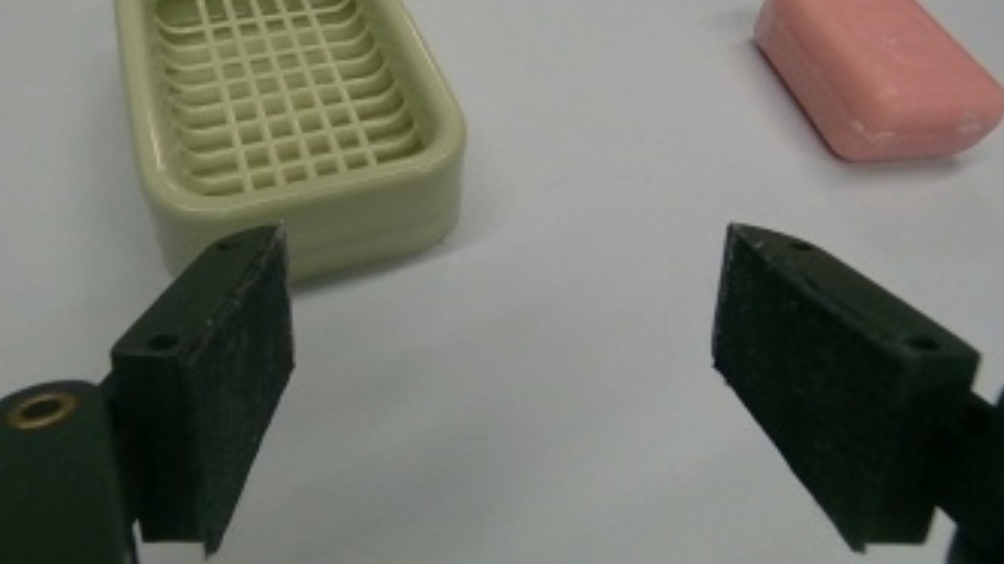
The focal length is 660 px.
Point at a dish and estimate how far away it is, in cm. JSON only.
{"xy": [287, 95], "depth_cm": 19.8}
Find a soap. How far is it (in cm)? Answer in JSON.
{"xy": [878, 61], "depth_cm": 21.7}
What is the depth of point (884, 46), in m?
0.22
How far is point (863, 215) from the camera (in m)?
0.21
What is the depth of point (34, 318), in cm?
16.6
